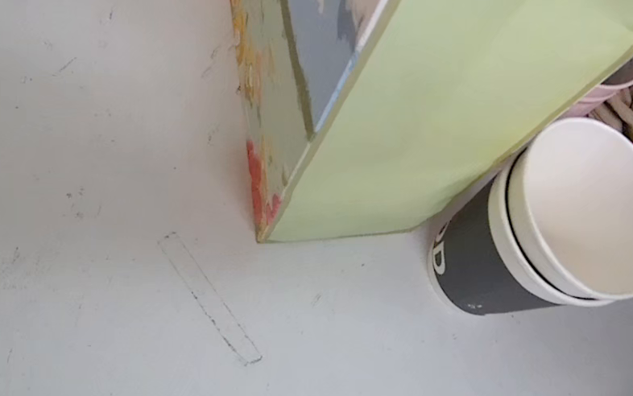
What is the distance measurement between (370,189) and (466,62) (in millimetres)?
103

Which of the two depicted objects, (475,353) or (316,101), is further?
(475,353)

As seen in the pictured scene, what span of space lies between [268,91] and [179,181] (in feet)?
0.315

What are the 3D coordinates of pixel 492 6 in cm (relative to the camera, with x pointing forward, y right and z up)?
(15.9, 5.2, 5.2)

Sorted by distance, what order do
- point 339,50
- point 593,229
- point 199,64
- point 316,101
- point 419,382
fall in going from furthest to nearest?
point 199,64, point 419,382, point 593,229, point 316,101, point 339,50

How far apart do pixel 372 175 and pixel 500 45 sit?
96mm

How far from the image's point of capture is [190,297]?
0.318m

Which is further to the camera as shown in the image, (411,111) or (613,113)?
(613,113)

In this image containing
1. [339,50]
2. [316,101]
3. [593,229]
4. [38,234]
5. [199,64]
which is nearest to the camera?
[339,50]

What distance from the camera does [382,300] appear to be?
0.349m

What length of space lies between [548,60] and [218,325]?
22.0 cm

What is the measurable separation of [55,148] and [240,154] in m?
0.111

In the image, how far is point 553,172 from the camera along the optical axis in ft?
0.911

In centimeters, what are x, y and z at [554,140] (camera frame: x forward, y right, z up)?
(27.0, 11.9, 2.7)

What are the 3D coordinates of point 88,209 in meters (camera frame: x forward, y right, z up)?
(0.320, -0.134, -0.007)

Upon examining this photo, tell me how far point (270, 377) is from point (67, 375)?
11.1cm

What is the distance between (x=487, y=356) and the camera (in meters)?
0.355

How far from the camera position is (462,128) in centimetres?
23.0

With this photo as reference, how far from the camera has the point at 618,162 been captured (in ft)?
0.908

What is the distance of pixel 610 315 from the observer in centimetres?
39.2

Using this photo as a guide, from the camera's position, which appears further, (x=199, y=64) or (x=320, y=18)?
(x=199, y=64)

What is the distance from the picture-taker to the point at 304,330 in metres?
0.329

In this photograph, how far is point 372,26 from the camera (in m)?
0.155
